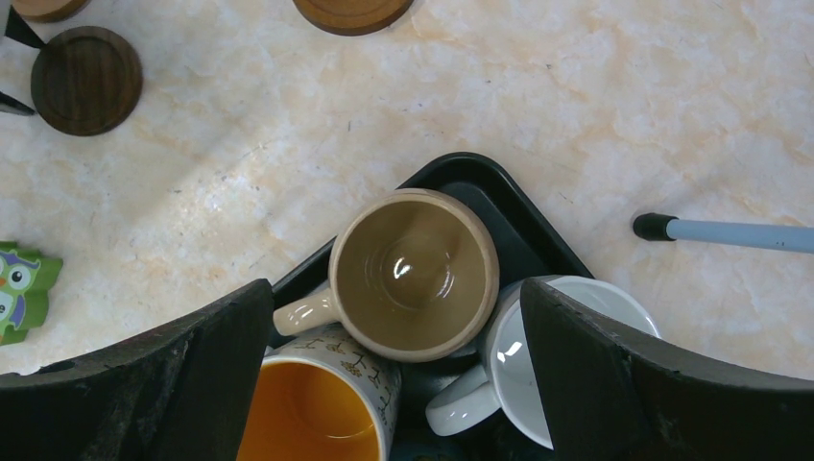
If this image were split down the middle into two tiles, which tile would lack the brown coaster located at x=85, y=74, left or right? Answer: right
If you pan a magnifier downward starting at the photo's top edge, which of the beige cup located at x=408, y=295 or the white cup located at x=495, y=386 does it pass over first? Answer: the beige cup
